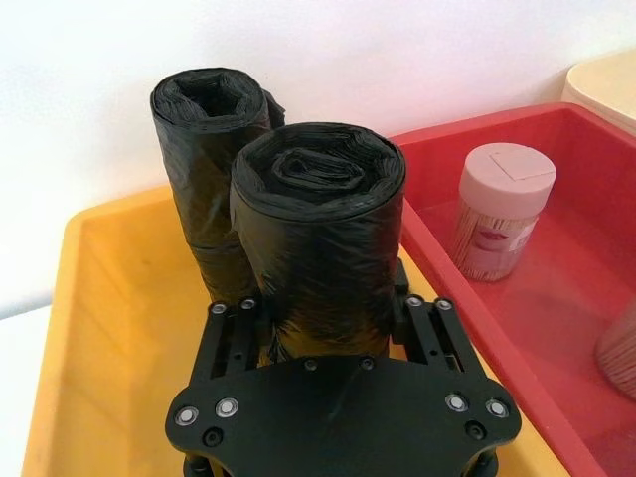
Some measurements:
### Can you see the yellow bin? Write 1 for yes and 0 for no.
1

